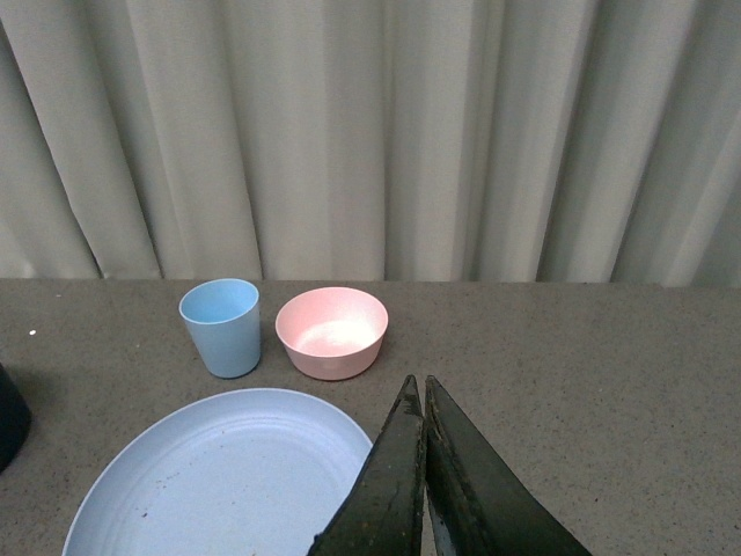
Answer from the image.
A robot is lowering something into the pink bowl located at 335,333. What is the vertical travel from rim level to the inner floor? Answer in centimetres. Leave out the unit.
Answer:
5
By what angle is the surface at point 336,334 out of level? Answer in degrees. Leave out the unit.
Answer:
16
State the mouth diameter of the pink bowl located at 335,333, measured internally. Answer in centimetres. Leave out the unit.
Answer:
12
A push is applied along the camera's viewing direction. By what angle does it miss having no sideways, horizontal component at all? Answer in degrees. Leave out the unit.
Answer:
58
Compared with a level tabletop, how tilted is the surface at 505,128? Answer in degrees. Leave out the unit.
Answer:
89
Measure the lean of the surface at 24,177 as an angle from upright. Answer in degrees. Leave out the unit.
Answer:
4
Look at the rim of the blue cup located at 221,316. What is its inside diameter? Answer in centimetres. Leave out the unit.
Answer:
7
